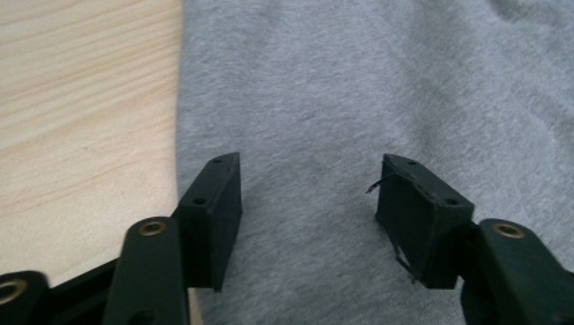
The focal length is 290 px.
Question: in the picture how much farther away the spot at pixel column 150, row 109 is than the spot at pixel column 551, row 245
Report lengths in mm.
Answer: 33 mm

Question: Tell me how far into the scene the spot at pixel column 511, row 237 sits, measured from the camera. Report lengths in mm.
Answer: 62 mm

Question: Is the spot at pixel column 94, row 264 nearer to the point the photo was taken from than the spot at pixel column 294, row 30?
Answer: yes

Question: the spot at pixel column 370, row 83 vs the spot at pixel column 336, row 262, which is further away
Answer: the spot at pixel column 370, row 83

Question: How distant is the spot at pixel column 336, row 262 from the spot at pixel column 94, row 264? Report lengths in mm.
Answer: 84 mm

